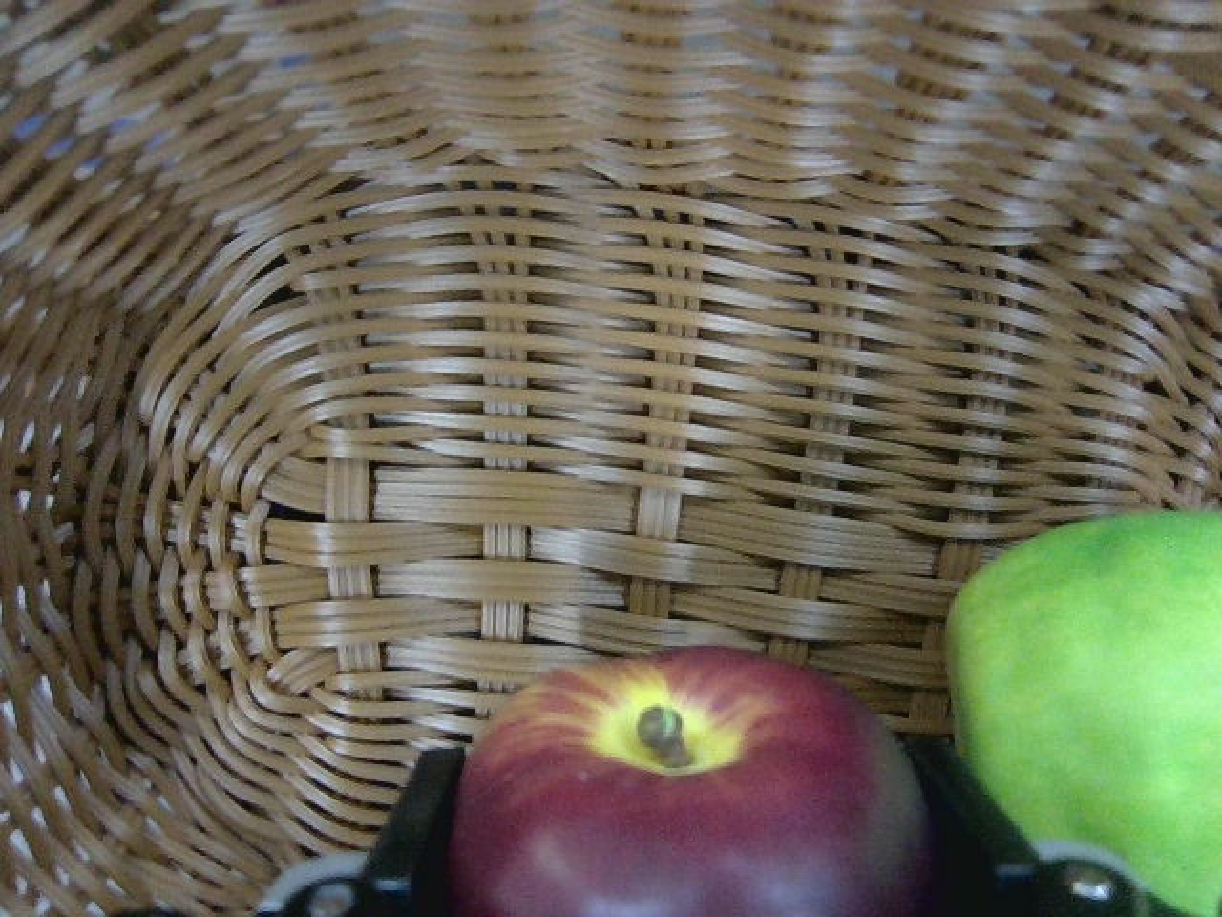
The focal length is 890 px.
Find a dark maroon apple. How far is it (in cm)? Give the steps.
Location: (701, 782)
Opposite edges: (461, 782), (917, 782)
Apparent size = 917 − 461 = 456 px
Actual size ≈ 6.9 cm
Distance = focal length × actual size / apparent size = 890 × 6.9 / 456 = 13.5 cm
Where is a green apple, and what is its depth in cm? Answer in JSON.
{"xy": [1083, 640], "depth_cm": 15.1}
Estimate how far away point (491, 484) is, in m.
0.180
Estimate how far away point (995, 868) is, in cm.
11.3
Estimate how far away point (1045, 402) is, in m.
0.192
